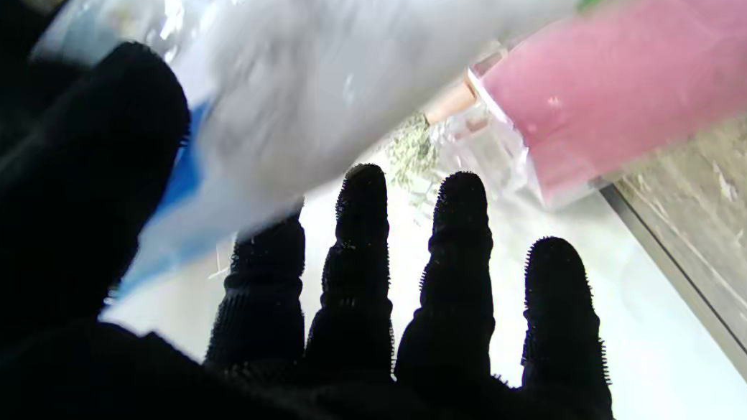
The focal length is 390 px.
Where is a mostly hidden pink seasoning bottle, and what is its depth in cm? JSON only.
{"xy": [622, 75], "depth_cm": 15.1}
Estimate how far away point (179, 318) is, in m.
0.83
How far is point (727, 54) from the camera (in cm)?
14.0
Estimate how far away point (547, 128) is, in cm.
15.6
